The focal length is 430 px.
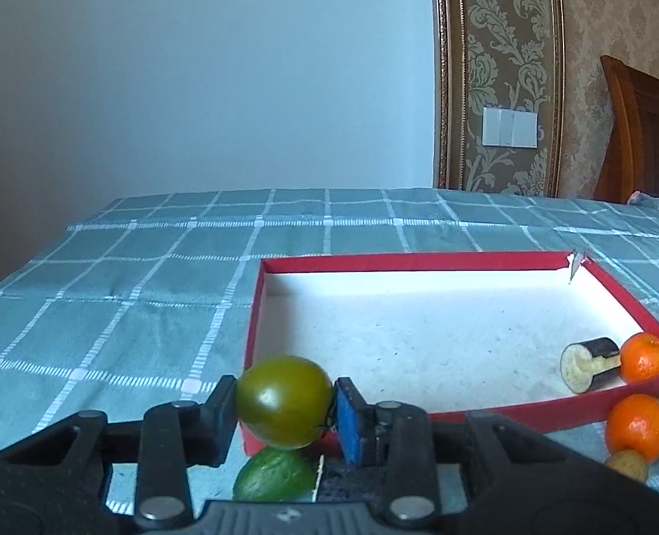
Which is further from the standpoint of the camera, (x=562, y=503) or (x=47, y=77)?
(x=47, y=77)

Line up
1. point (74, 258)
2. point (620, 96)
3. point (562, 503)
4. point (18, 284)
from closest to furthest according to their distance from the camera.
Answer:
point (562, 503) → point (18, 284) → point (74, 258) → point (620, 96)

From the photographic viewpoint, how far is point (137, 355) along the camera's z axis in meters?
0.29

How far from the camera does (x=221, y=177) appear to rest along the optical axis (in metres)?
0.86

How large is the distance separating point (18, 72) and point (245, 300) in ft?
2.53

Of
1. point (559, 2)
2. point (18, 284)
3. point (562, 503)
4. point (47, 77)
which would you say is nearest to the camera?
point (562, 503)

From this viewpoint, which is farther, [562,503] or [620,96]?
[620,96]

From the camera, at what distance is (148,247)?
1.556 ft

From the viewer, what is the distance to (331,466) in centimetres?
17.1

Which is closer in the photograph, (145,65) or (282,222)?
(282,222)

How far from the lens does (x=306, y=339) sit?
30.8 centimetres

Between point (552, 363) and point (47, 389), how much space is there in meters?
0.37

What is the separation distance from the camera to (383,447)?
0.316 feet

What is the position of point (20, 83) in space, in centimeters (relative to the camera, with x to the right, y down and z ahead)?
(-63.1, -39.8, 65.6)

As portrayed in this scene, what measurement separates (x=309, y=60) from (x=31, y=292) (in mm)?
690

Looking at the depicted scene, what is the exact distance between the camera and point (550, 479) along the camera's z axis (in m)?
0.06

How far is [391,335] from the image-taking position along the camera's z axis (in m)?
0.31

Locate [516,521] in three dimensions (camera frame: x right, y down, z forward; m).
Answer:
(0.031, 0.039, 0.054)

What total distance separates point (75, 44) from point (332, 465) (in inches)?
35.31

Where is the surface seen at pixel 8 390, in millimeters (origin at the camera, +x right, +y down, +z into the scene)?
(-231, 89, 236)

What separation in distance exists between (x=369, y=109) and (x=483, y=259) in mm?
602

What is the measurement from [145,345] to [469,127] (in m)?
0.83

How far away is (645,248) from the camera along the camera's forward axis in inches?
19.38
